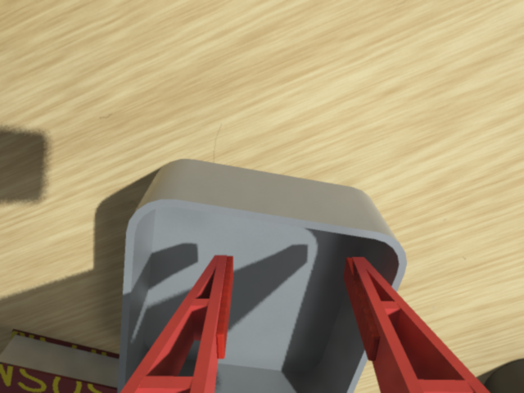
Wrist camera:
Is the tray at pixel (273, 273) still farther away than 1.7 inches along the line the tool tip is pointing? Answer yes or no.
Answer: No.
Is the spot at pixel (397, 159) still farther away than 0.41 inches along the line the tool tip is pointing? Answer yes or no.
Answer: Yes.
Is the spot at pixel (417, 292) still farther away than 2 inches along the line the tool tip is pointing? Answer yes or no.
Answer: No.
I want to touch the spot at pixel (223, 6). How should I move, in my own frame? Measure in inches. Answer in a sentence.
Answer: Expressed in the hand's own frame, the displacement to the spot at pixel (223, 6) is 0.8 inches to the left, 3.0 inches up and 1.0 inches forward.
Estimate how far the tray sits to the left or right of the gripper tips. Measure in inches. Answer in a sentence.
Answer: The sideways correction needed to align the end effector with the tray is 0.2 inches to the left.
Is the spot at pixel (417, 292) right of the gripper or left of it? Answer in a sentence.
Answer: The side of the gripper that the spot at pixel (417, 292) is on is the right.
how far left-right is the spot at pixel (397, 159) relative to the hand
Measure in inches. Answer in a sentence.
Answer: The off-center distance of the spot at pixel (397, 159) from the gripper centerline is 1.6 inches to the right.
